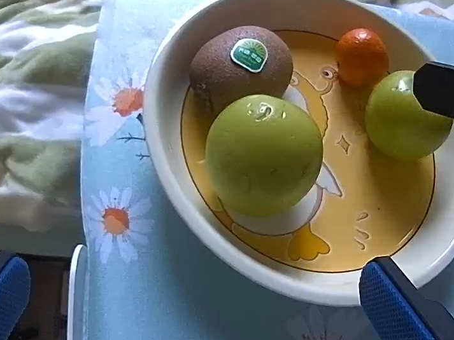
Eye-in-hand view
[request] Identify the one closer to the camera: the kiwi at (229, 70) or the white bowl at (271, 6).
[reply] the kiwi
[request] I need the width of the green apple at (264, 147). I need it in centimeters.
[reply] 5.1 centimeters
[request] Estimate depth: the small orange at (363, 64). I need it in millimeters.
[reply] 218 millimeters
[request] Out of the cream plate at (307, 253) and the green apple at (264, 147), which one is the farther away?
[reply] the cream plate
